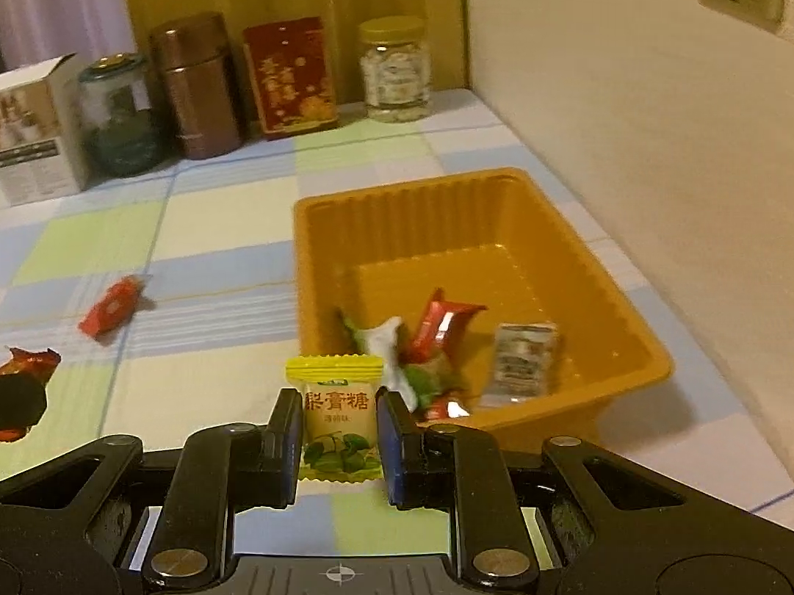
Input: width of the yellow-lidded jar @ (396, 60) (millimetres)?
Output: Looks like 97 millimetres.
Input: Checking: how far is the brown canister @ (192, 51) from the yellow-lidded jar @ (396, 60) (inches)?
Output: approx 11 inches
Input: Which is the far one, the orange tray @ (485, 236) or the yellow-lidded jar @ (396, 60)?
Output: The yellow-lidded jar is more distant.
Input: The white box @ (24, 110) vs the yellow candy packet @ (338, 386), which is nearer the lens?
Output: The closer one is the yellow candy packet.
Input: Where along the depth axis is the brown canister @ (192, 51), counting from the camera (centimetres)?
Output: About 68 centimetres from the camera.
